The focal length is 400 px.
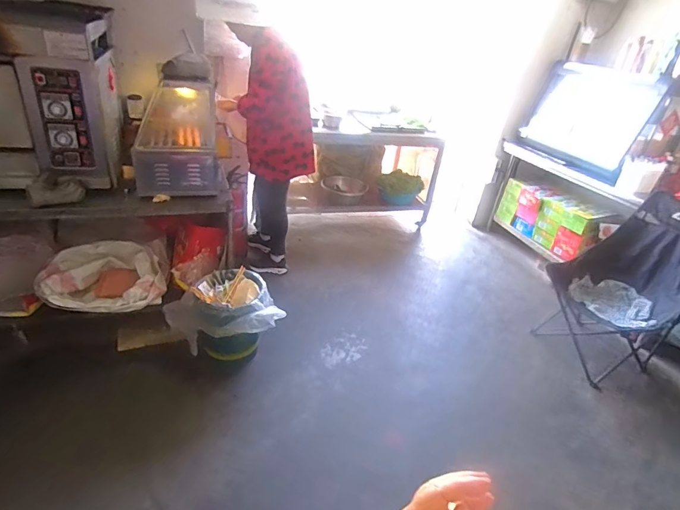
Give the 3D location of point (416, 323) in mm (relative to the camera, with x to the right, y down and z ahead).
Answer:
(447, 400, 2337)

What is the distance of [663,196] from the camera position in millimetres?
2212

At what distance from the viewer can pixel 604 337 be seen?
2.333 m

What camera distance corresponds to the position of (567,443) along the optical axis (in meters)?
1.608

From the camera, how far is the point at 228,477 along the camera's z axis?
1406 mm

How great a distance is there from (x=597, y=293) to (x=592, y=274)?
0.375 ft

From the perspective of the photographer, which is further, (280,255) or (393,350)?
(280,255)

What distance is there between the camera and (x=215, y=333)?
1.733 metres

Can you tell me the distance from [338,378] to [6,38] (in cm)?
182.4

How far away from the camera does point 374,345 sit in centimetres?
213.5

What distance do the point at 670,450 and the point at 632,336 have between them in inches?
21.59

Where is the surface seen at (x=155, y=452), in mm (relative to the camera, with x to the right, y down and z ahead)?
(-783, 840, 1707)

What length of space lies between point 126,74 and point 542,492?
2904 millimetres

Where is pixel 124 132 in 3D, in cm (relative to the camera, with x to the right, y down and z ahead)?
(-120.3, -68.2, 223.8)

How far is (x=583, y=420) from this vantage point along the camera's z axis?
1.748m

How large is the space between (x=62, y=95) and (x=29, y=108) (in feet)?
0.423

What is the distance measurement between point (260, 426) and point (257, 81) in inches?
63.50

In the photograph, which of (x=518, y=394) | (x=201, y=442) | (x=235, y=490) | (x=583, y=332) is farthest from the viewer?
(x=583, y=332)

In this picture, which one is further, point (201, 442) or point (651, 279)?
point (651, 279)

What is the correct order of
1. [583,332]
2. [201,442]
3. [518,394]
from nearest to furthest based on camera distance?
1. [201,442]
2. [518,394]
3. [583,332]

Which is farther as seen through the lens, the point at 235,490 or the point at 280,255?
the point at 280,255

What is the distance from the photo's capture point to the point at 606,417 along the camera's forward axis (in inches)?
72.05

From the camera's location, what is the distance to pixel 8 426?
1.617 metres
